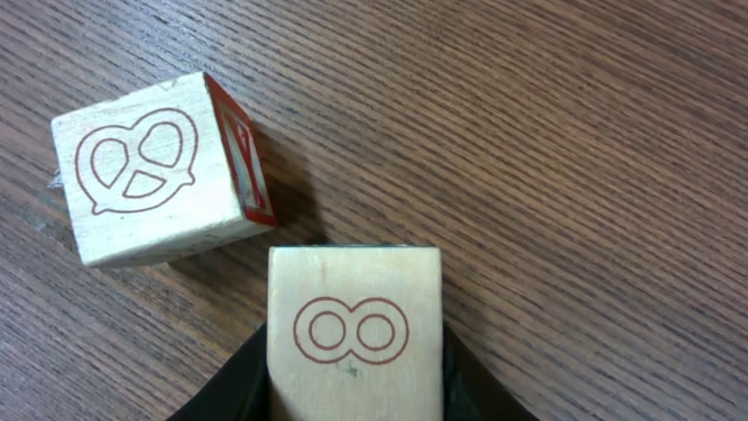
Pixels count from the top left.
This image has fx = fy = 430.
Moving the ringed cube near (353, 324) over to the pretzel cube near (155, 187) requires a horizontal shift in the frame to the left.
Toward the ringed cube near (353, 324), the pretzel cube near (155, 187) must move in the image in this vertical direction: down.
